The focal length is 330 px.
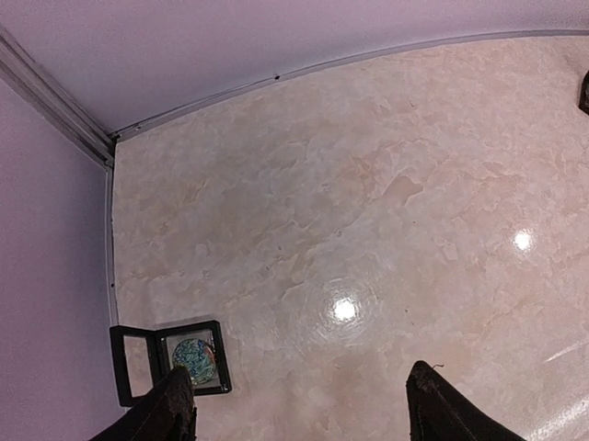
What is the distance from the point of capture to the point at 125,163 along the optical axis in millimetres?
388

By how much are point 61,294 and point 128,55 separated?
0.948ft

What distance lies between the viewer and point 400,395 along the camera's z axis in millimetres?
246

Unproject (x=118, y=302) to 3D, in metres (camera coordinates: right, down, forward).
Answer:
(-0.198, 0.091, 0.319)

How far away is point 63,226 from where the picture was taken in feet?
1.057

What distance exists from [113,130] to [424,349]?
0.490 metres

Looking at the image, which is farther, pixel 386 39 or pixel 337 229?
pixel 386 39

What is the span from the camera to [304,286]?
0.296 m

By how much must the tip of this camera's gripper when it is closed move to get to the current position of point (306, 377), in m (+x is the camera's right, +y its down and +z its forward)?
(0.008, 0.087, 0.171)

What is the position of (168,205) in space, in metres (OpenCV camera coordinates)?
(-0.144, -0.018, 0.351)

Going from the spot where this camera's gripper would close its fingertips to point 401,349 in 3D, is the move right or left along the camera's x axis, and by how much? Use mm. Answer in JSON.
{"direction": "right", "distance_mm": 92}

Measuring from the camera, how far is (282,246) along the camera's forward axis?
0.313m

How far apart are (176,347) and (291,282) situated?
0.127 m

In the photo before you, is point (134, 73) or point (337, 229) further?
point (134, 73)

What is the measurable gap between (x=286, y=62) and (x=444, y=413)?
0.429 meters

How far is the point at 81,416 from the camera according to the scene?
0.797ft

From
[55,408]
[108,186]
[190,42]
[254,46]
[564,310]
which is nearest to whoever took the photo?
[55,408]

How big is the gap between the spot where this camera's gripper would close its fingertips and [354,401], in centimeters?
19.6

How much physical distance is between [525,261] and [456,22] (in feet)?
1.150

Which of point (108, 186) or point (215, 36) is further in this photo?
point (108, 186)

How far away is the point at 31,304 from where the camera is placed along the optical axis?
240 millimetres

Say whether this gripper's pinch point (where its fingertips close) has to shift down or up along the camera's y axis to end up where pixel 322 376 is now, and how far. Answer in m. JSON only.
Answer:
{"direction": "down", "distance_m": 0.086}

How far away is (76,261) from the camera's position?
32.9 centimetres

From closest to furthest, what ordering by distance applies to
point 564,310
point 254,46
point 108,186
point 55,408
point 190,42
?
point 55,408, point 564,310, point 190,42, point 254,46, point 108,186

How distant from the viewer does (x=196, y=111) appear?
396 mm

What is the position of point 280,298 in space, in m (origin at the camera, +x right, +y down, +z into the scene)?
(-0.014, 0.071, 0.295)

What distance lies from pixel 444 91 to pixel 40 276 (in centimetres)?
50.6
